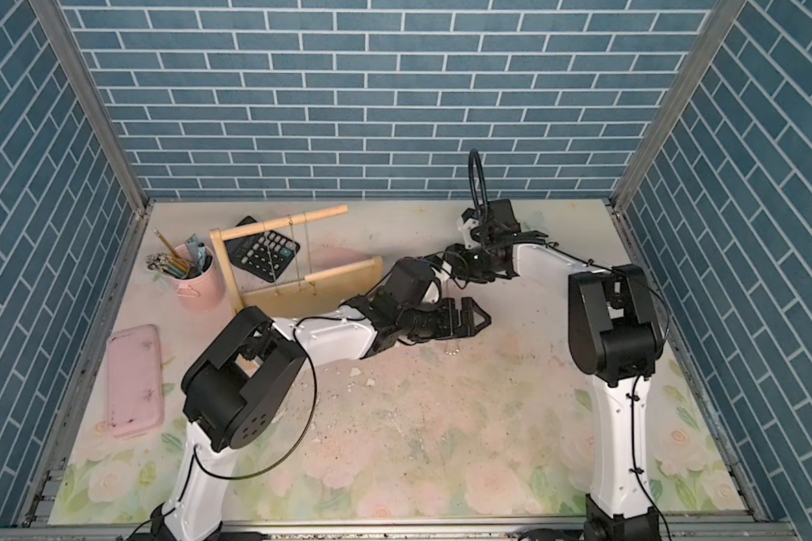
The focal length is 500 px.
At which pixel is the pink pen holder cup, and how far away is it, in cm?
(205, 292), 98.1 cm
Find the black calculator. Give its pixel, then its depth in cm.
(266, 256), 109.6 cm
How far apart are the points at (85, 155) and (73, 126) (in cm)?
6.4
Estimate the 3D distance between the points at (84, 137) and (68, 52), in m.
0.173
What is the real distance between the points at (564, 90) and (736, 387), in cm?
63.9
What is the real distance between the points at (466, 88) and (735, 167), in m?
0.504
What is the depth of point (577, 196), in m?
1.278
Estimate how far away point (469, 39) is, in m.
0.950
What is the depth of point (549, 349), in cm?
98.2
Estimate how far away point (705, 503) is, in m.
0.812
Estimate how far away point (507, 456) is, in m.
0.856
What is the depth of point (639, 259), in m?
1.192
